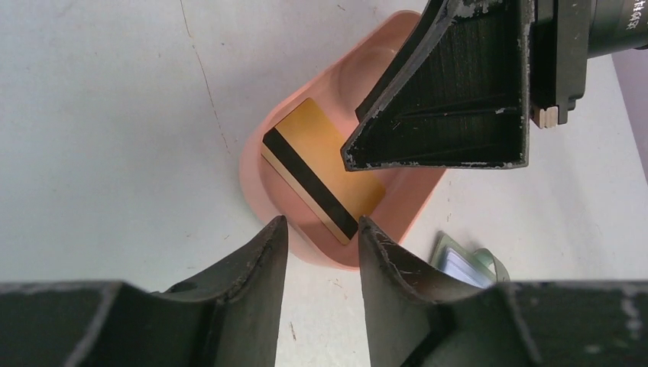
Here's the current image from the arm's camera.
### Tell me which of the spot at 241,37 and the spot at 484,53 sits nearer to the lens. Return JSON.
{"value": "spot at 484,53"}

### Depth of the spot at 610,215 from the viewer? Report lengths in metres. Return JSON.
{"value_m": 0.430}

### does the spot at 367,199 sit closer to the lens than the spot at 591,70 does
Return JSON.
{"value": true}

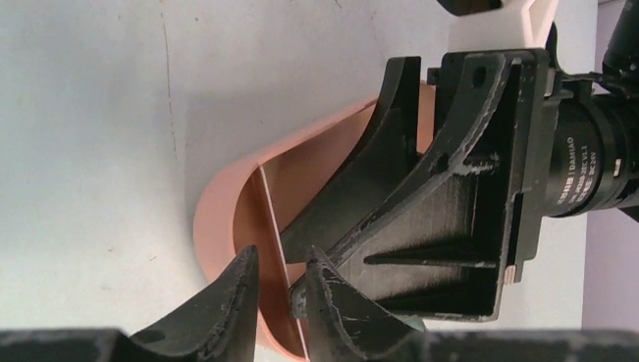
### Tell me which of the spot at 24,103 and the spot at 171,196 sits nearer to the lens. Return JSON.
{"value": "spot at 24,103"}

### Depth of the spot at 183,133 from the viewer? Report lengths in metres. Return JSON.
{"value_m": 0.199}

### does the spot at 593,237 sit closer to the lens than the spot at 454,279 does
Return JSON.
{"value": false}

